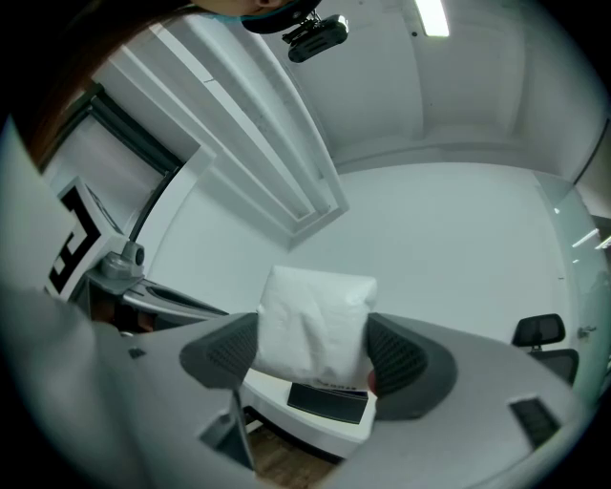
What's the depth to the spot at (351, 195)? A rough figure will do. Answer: ~1.30 meters
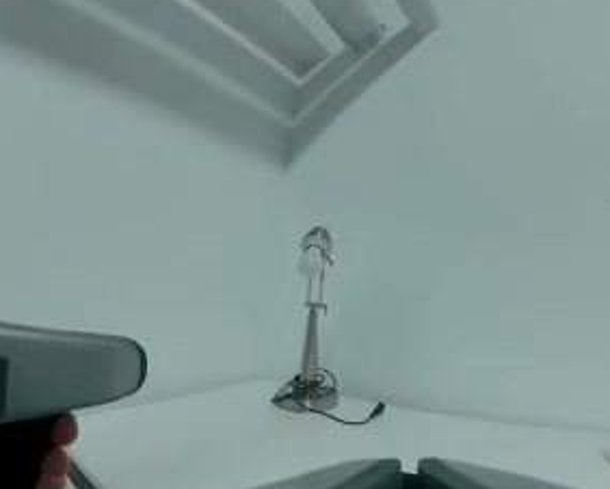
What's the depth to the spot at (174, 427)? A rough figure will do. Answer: ~0.60 meters
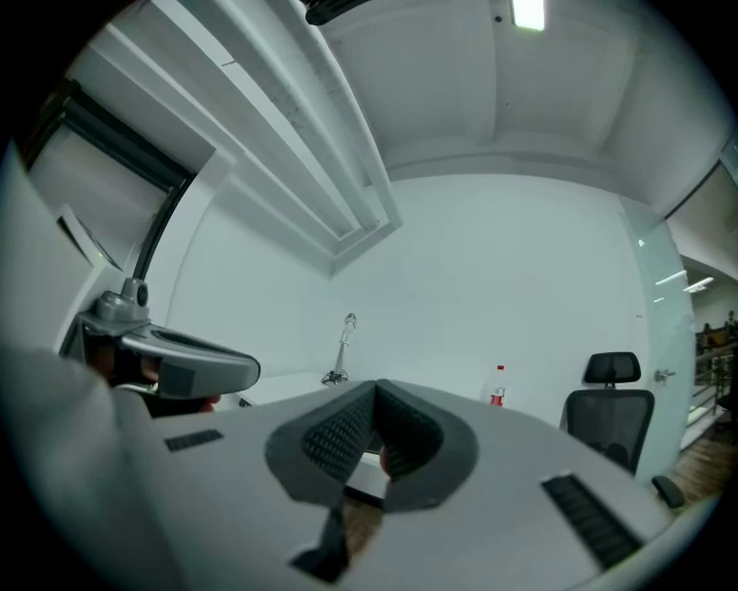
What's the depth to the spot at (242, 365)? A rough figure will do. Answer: ~0.11 meters
